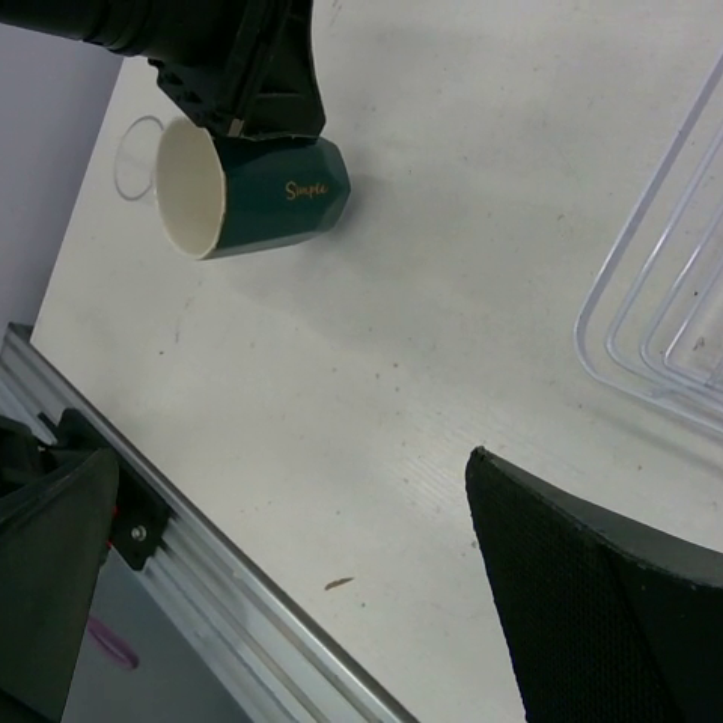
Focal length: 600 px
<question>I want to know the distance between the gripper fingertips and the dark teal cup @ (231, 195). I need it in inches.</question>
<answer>Estimated at 8.5 in.</answer>
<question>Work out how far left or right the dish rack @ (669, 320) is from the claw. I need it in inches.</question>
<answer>I'd say 7.6 in right.</answer>
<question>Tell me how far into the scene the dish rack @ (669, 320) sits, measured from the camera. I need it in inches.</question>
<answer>It's 11.8 in away.</answer>
